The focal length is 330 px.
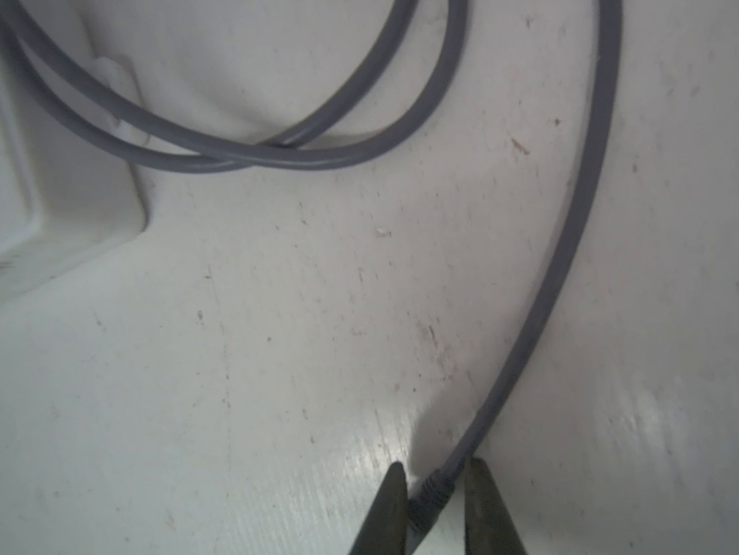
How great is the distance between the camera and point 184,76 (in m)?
0.123

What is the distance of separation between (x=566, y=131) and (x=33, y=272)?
0.185m

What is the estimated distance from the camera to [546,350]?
0.275 feet

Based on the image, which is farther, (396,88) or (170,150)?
(170,150)

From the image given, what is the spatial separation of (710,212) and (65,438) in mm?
249

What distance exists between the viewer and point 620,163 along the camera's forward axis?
0.245 feet

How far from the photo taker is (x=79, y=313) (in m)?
0.156

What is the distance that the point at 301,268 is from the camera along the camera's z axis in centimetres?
11.2

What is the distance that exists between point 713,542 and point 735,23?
0.117 metres

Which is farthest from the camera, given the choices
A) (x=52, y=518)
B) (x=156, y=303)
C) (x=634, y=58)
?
(x=52, y=518)

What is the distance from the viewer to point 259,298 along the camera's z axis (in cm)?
11.9

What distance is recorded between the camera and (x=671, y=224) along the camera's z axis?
0.233ft

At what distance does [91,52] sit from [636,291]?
0.188m

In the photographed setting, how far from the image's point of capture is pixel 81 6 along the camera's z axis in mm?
137

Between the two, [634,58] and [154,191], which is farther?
[154,191]

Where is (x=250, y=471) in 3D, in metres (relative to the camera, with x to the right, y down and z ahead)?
(-0.042, 0.067, 0.127)

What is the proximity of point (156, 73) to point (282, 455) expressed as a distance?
0.432 feet

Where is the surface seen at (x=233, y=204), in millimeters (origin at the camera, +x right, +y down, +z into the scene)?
(-45, -23, 121)

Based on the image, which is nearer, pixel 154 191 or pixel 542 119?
pixel 542 119

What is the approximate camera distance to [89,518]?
0.165 m

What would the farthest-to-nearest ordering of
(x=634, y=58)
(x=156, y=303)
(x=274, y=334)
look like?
(x=156, y=303) > (x=274, y=334) > (x=634, y=58)

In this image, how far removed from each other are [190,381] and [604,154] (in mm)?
152

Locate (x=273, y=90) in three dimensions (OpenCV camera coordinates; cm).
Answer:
(-2.9, -5.4, 11.1)
